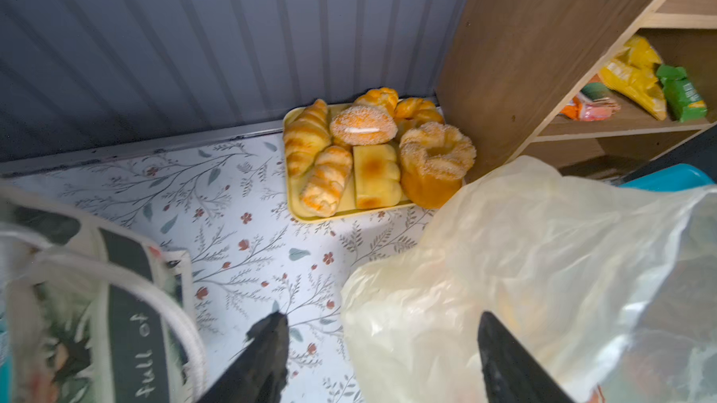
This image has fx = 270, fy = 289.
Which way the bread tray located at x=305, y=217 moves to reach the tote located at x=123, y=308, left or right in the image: left.
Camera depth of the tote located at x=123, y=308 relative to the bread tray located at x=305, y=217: closer.
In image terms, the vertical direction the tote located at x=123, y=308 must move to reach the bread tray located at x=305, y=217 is up.
